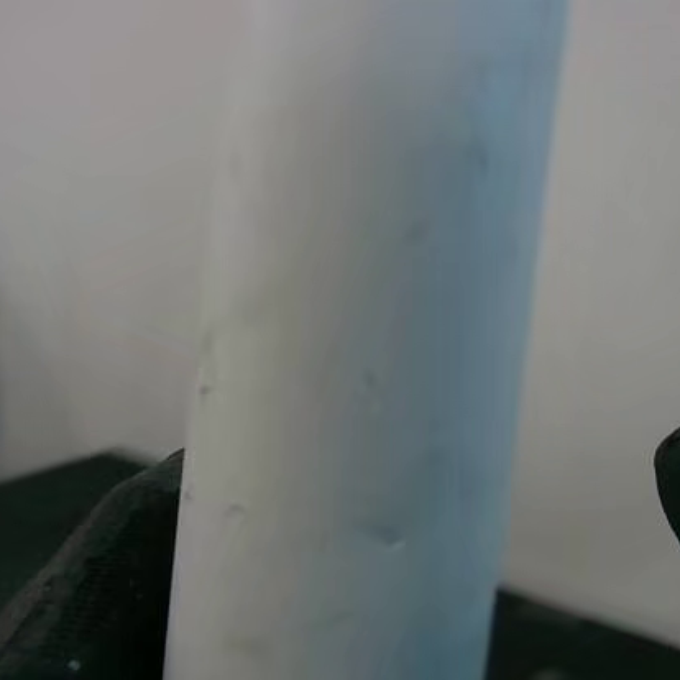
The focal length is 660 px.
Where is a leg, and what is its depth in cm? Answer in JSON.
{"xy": [358, 413], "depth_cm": 5.5}
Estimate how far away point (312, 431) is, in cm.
5.5
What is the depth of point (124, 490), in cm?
7.5
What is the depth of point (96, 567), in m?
0.065
